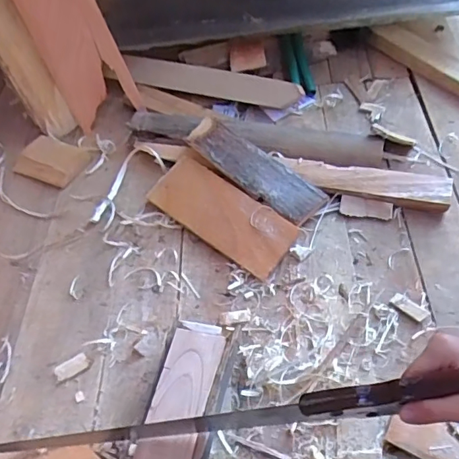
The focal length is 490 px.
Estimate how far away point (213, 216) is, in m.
0.728
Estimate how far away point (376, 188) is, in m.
0.746
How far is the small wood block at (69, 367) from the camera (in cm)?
61.6
